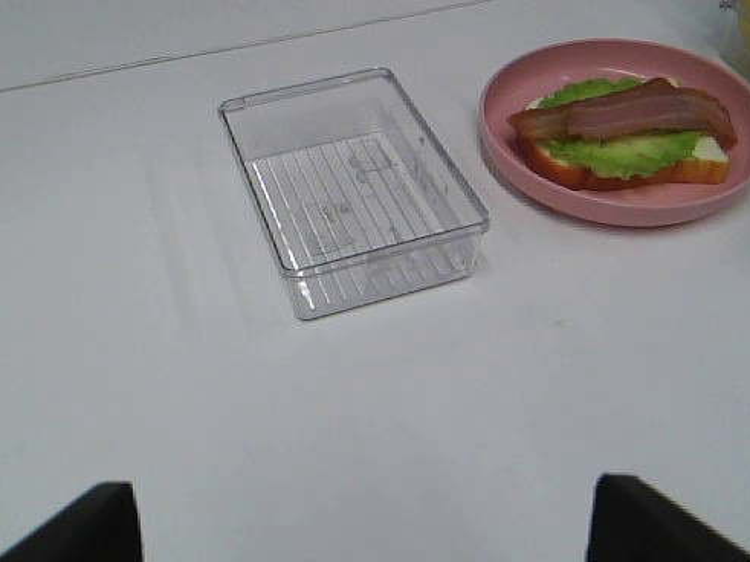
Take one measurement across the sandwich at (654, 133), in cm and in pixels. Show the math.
True size: about 15.5 cm
Endpoints: (517, 133), (735, 133)
Size in pixels = 735 - 517 = 218 px
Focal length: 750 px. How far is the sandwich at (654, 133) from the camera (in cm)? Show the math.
Distance from the camera = focal length * true size / size in pixels = 750 * 15.5 / 218 = 53.3 cm
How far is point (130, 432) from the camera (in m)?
0.420
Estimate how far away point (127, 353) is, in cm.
45.8
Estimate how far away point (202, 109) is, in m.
0.625
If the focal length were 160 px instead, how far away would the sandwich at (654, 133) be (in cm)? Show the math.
Distance from the camera = focal length * true size / size in pixels = 160 * 15.5 / 218 = 11.4 cm
